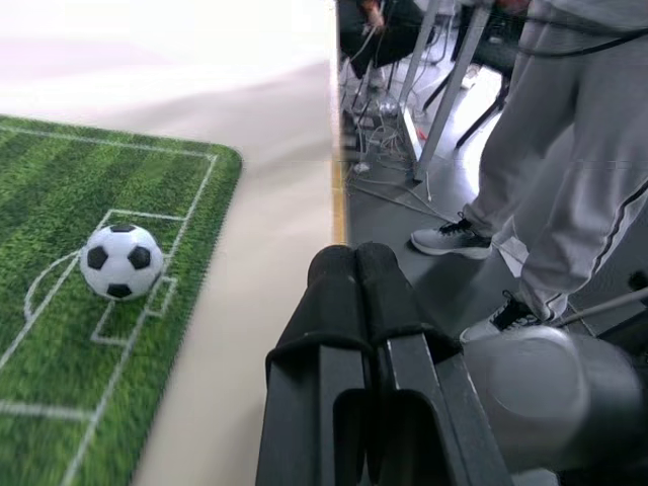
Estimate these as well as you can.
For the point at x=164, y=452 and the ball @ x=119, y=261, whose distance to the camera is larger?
the ball @ x=119, y=261
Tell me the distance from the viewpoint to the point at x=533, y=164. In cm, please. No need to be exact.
98 cm
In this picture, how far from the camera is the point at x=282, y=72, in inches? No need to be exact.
12 in
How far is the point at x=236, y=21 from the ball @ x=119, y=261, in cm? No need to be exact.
36 cm
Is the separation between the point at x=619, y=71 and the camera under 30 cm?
no
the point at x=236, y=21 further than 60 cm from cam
no
